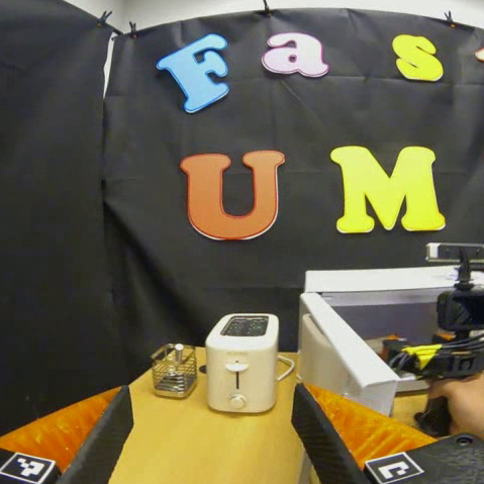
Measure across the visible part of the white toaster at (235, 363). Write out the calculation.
Physical size ≈ 11.1 cm
Opposite edges: (206, 363), (276, 363)
Size in the image = 276 − 206 = 70 px
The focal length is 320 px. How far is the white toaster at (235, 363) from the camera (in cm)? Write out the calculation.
Depth = focal length × physical size ÷ size in the image = 320 × 11.1 ÷ 70 = 50.7 cm
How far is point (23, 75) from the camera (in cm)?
66.8
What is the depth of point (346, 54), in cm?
82.9
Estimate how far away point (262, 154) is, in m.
0.906
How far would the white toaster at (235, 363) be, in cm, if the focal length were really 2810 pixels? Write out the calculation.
Depth = focal length × physical size ÷ size in the image = 2810 × 11.1 ÷ 70 = 445.6 cm
